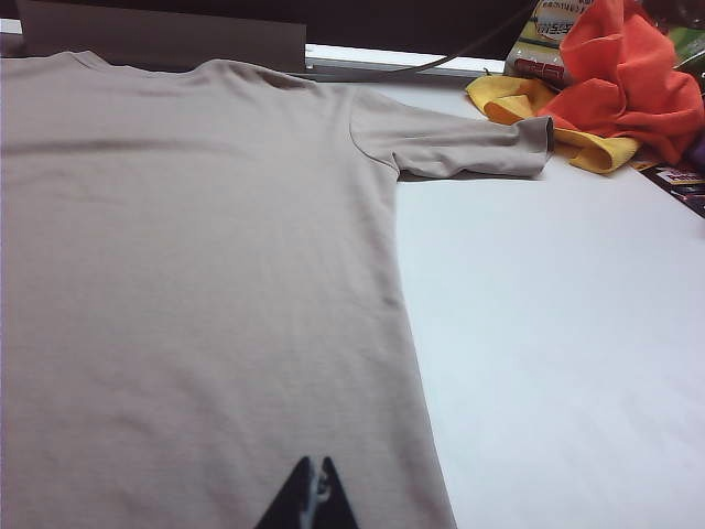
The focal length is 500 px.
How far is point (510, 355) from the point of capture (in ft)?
0.947

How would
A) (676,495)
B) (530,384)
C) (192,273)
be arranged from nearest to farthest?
(676,495) < (530,384) < (192,273)

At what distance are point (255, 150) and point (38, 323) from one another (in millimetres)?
258

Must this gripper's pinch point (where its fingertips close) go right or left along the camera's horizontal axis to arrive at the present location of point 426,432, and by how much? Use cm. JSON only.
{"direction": "right", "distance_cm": 4.1}

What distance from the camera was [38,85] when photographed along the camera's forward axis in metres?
0.546

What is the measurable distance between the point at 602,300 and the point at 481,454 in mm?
164

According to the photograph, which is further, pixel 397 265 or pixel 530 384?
pixel 397 265

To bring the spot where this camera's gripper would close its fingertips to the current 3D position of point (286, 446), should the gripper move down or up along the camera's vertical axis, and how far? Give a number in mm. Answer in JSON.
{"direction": "down", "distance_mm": 46}

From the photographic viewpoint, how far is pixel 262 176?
433 mm

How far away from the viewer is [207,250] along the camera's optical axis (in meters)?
0.339

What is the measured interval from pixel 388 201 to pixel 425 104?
0.903 ft

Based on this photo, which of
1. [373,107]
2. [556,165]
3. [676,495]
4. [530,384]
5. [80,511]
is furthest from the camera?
[373,107]

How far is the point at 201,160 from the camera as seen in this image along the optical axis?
444 millimetres

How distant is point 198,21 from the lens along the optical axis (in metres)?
0.657

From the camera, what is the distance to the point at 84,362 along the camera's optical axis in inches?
9.95

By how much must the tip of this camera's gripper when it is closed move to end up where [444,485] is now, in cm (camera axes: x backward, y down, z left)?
(-12.4, 6.0, -4.6)

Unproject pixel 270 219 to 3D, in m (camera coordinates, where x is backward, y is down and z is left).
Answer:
(-0.378, -0.033, 0.067)

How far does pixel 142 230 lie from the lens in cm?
35.0

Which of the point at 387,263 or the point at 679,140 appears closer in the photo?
the point at 387,263

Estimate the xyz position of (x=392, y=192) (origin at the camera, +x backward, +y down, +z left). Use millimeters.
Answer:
(-432, -61, -29)

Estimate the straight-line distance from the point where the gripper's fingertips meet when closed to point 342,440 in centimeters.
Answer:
14.4

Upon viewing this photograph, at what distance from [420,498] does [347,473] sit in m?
0.033

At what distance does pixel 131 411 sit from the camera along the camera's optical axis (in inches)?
9.17

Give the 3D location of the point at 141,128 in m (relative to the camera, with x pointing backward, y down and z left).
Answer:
(-0.480, -0.128, 0.207)

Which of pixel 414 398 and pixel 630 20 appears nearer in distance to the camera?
pixel 414 398

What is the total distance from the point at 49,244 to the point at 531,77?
0.564m

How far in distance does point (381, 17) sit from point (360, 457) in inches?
25.19
